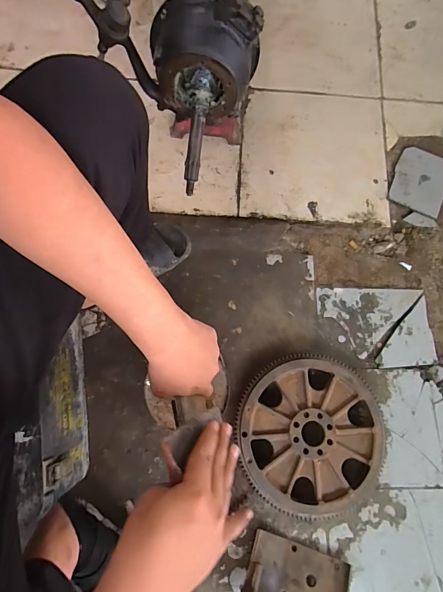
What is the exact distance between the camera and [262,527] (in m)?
0.70

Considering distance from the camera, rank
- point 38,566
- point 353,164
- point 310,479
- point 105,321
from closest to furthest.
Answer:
point 38,566, point 310,479, point 105,321, point 353,164

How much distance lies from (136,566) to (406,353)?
0.71 m

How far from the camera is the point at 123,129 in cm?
35.0

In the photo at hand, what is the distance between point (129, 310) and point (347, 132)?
81.6cm

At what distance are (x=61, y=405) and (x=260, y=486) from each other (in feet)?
1.36

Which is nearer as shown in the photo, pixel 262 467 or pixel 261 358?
pixel 262 467

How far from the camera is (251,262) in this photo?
2.703 ft

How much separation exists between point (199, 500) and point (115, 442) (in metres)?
0.49

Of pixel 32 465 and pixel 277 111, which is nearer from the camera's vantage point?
pixel 32 465

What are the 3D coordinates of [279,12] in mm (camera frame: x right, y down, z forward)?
(160, -789, 946)

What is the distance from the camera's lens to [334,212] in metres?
0.86

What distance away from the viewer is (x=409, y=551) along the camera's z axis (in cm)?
69.4

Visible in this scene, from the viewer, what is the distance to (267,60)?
0.91m

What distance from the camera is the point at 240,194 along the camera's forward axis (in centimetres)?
87.4

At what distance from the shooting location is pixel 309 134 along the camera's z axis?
90.3cm

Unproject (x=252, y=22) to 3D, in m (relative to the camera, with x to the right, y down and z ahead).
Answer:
(0.047, -0.417, 0.518)

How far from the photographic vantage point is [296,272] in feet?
2.69

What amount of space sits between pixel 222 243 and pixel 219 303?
0.14 m

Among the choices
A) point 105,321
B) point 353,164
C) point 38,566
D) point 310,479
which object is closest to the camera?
point 38,566

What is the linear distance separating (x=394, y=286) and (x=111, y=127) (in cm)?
71.8

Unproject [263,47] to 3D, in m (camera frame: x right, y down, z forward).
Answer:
(0.113, -0.666, 0.912)

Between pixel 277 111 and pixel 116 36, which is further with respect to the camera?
pixel 277 111
